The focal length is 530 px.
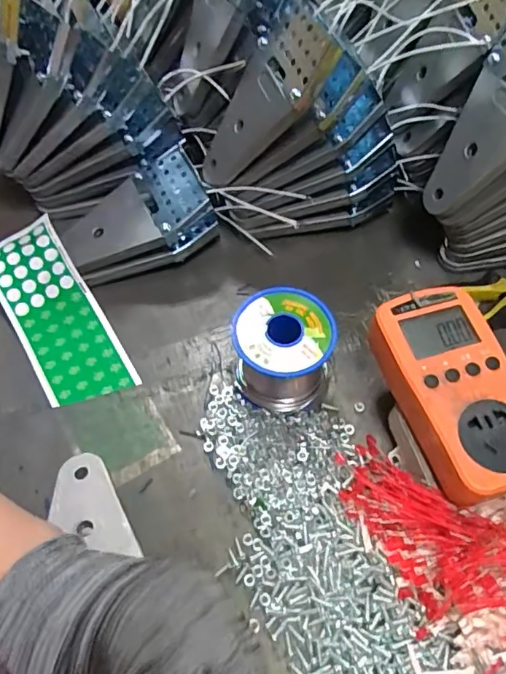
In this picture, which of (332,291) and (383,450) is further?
(332,291)

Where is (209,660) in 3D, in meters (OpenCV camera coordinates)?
(-0.016, 0.121, 0.196)

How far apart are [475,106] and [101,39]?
10.06 inches

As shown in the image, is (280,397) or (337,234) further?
(337,234)

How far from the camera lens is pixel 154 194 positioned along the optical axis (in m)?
0.42

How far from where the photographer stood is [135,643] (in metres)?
0.19

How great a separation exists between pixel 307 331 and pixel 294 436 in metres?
0.07

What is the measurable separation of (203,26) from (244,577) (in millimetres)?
382

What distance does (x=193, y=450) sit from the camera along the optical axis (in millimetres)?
356

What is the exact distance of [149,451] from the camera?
0.36m

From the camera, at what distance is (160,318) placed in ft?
1.38

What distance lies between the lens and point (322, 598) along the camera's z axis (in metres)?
0.30

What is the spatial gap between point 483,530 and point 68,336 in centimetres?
31.2

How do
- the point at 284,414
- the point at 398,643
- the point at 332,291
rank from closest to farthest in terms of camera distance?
1. the point at 398,643
2. the point at 284,414
3. the point at 332,291

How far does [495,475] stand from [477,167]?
0.683 feet

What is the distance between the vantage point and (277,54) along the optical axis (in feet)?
1.20

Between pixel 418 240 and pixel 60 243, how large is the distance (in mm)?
297

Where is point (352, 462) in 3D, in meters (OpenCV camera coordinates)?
(0.066, 0.083, 0.345)

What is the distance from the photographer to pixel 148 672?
0.18m

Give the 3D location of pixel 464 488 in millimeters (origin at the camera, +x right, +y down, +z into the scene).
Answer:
(115, 82, 277)

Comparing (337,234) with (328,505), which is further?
(337,234)

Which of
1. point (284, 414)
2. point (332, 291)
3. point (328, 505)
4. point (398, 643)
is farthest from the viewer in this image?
point (332, 291)

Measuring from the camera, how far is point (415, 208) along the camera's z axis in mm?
480
